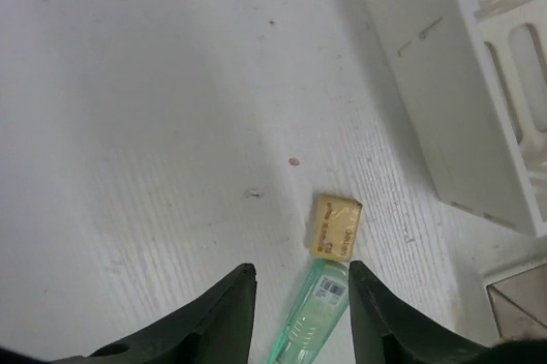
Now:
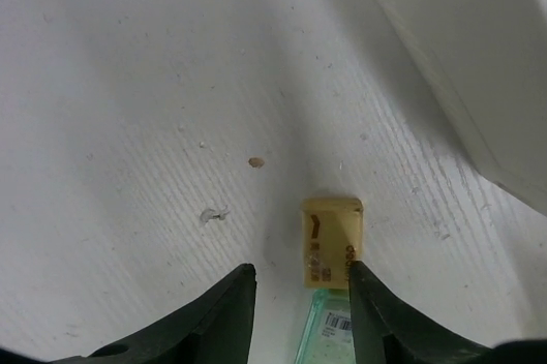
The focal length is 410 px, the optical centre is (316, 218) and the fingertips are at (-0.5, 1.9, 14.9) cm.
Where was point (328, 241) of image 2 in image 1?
[334, 223]
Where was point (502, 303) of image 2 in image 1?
[442, 298]
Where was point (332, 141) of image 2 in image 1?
[348, 158]
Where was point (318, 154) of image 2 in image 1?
[337, 165]
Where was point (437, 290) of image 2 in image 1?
[400, 280]
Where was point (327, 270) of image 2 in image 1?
[329, 244]
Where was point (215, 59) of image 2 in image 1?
[284, 88]
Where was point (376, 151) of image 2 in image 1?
[375, 171]
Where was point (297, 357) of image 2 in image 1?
[290, 314]
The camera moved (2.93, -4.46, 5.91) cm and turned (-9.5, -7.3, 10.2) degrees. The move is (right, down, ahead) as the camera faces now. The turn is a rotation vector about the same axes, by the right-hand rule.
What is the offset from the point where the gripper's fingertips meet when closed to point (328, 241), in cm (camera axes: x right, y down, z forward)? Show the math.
Match in image 1: (334, 223)
Lens distortion: small
With the camera's turn undone = (334, 223) rotated by (9.5, 7.3, -10.2) degrees = (382, 146)
Parallax in y = 146 - 241 = -95 px
Pixels from centre = 146 - 218 = -72 px
Depth = (focal length * move down - pixels from centre * move ahead) / parallax = (410 * (-4.46) - (-72) * 5.91) / (-95) = (-1828.6 - (-425.52)) / (-95) = -1403.08 / (-95) = 14.8 cm
Right of the camera = (x - centre x) * depth / focal length = (328 - 316) * 14.8 / 410 = 0.4 cm
Down from the camera = (y - centre y) * depth / focal length = (241 - 218) * 14.8 / 410 = 0.8 cm
Offset = (right, down, depth) - fingertips = (0.4, 0.8, 14.8) - (-0.5, 1.9, 14.9) = (0.9, -1.1, -0.1) cm
If I closed now, would that point be between the fingertips? maybe
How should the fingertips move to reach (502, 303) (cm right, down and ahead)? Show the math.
Match in image 1: (442, 298)
Lens distortion: small
With the camera's turn undone = (442, 298) rotated by (9.5, 7.3, -10.2) degrees = (506, 203)
Parallax in y = 203 - 303 = -100 px
Pixels from centre = 203 - 218 = -15 px
Depth = (focal length * move down - pixels from centre * move ahead) / parallax = (410 * (-4.46) - (-15) * 5.91) / (-100) = (-1828.6 - (-88.65)) / (-100) = -1739.95 / (-100) = 17.4 cm
Right of the camera = (x - centre x) * depth / focal length = (502 - 316) * 17.4 / 410 = 7.9 cm
Down from the camera = (y - centre y) * depth / focal length = (303 - 218) * 17.4 / 410 = 3.6 cm
Offset = (right, down, depth) - fingertips = (7.9, 3.6, 17.4) - (-0.5, 1.9, 14.9) = (8.4, 1.7, 2.5) cm
If I closed now, would that point be between the fingertips? no
